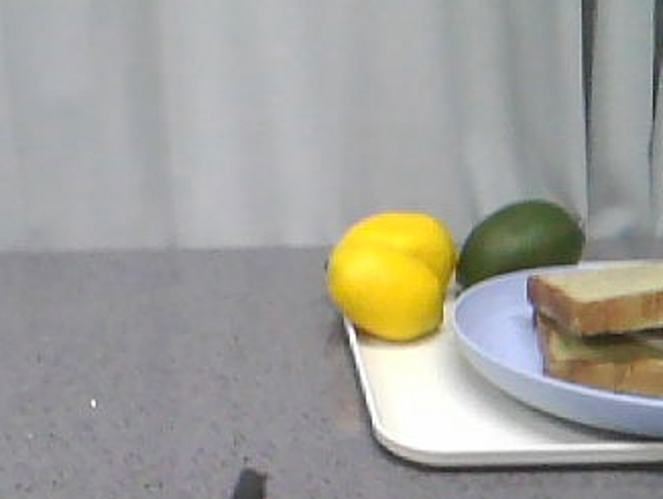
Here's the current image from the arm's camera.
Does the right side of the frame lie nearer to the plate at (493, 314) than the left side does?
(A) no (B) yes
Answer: B
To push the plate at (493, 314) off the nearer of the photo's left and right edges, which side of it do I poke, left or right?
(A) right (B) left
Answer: B
